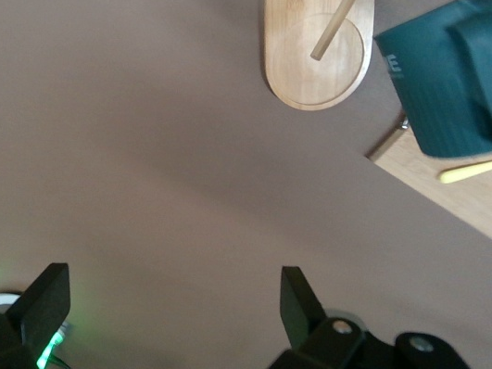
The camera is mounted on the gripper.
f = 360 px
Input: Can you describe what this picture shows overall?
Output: A plain grayish-brown surface fills most of the view, with black gripper parts along the bottom edge and a green light glowing at the lower left. At the top is a rounded light wooden piece with a rod over it. On the right, a dark teal object and a pale yellow stick-like item lie over a wooden board.
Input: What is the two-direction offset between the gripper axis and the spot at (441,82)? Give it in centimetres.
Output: Right by 15.9 centimetres, up by 9.9 centimetres.
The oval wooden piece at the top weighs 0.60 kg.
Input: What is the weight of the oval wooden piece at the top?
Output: The oval wooden piece weighs 0.60 kg.
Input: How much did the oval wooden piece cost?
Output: Can't tell from the photo.
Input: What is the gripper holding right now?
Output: Nothing, it's empty.
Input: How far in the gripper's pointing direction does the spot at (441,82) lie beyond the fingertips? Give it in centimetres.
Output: Roughly 6.3 centimetres.
